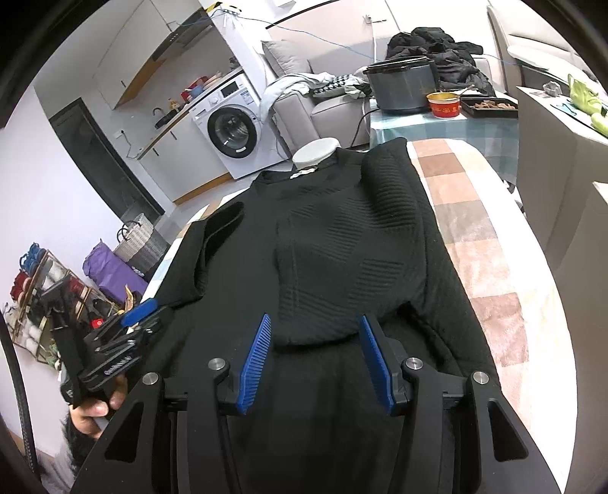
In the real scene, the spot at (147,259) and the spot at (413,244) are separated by 1755 mm, point to point.
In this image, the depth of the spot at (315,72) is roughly 1511 mm.
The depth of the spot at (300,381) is 176 mm.
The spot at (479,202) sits 219 mm from the camera.
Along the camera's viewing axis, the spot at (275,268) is 275 mm out.
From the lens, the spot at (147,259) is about 1377 mm away.
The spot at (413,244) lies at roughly 202 mm from the camera.
